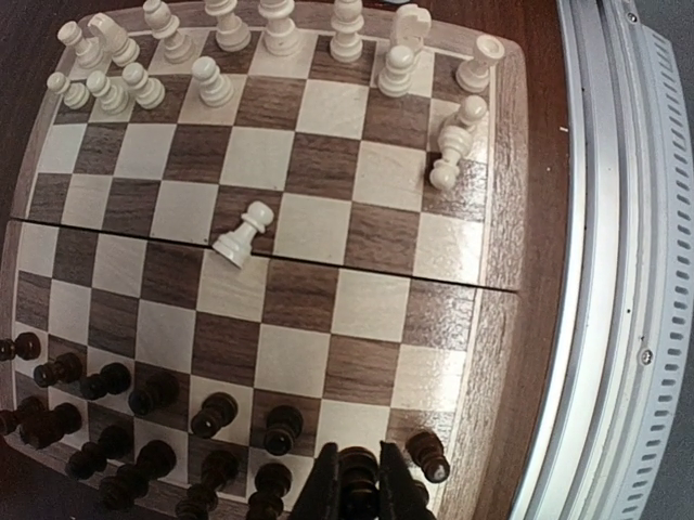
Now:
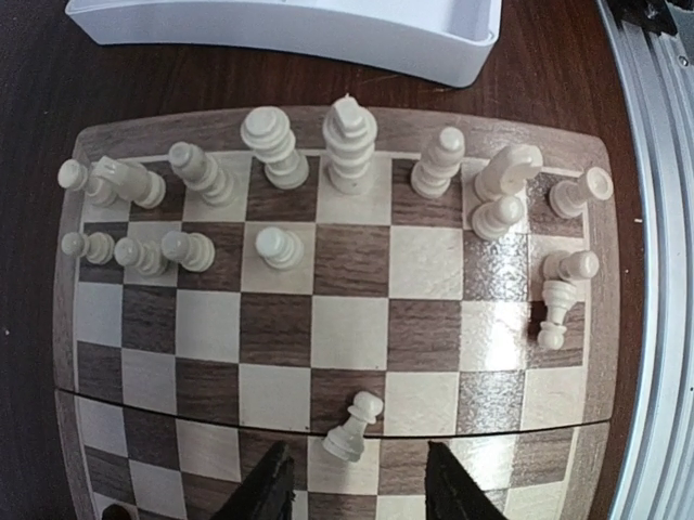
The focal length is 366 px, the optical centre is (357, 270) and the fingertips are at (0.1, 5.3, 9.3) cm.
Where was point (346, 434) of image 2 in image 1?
[235, 236]
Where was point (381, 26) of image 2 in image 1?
out of view
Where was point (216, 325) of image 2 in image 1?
[151, 150]
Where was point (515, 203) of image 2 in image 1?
[407, 49]
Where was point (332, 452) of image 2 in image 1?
[218, 250]
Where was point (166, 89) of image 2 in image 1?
out of view
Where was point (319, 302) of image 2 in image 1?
[237, 132]
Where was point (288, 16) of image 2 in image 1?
out of view
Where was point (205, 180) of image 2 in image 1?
[166, 30]
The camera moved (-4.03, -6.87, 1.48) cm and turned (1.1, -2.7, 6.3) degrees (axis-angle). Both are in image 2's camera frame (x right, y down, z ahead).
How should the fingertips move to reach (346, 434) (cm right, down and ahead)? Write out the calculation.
Same point in image 1: (235, 236)
Lens distortion: small
With the camera's turn undone = (235, 236) rotated by (-1.1, 2.7, -6.3) degrees = (251, 256)
Shift in y = 256 - 434 = -178 px
Pixels from centre = 256 - 270 = -14 px
Depth = (focal length · move down - pixels from centre · move ahead) / shift = (366 · (-6.87) - (-14) · 1.48) / (-178) = (-2514.42 - (-20.72)) / (-178) = -2493.7 / (-178) = 14.0 cm
Right of the camera ≈ -0.5 cm
Down from the camera ≈ 6.7 cm
Offset = (right, down, depth) - fingertips = (-0.5, 6.7, 14.0) - (0.1, 5.3, 9.3) = (-0.6, 1.4, 4.7) cm
Would the fingertips close on that exact spot? no
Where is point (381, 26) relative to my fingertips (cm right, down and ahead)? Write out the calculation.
Same point in image 1: out of view, so can't triangulate
Depth ≈ 14.4 cm
Right of the camera ≈ 1.1 cm
Down from the camera ≈ -11.3 cm
Offset = (right, down, depth) - fingertips = (1.1, -11.3, 14.4) - (0.1, 5.3, 9.3) = (1.0, -16.6, 5.1) cm
Would the fingertips close on that exact spot? no
